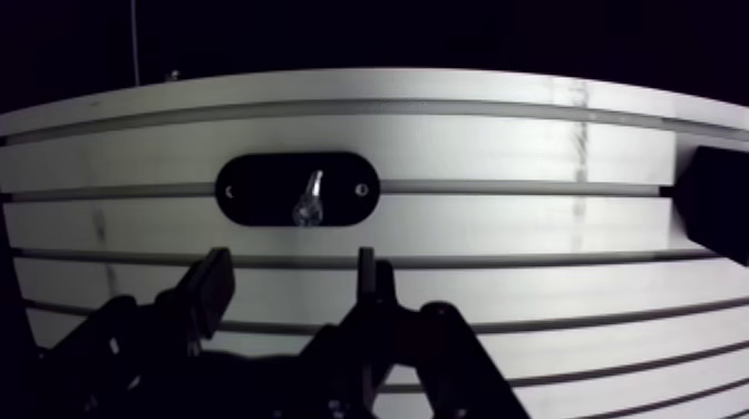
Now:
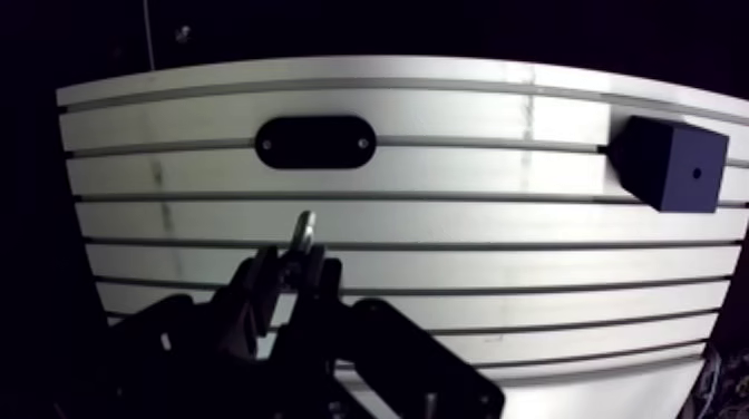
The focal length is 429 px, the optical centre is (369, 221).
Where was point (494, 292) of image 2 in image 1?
[532, 381]
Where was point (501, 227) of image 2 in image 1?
[545, 300]
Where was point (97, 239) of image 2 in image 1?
[39, 303]
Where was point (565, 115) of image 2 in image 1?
[624, 148]
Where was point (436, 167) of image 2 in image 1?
[461, 223]
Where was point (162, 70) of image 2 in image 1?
[109, 92]
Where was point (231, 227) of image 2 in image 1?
hidden
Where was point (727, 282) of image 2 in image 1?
out of view
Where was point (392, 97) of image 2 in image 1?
[403, 126]
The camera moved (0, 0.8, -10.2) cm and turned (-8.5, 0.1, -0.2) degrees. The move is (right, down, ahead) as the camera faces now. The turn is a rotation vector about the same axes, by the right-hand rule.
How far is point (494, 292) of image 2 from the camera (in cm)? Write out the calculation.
Same point in image 1: (532, 381)
Lens distortion: too large to triangulate
Depth ≈ 41.8 cm
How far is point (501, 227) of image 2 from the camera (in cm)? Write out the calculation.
Same point in image 1: (545, 300)
Lens distortion: too large to triangulate
Depth ≈ 38.8 cm
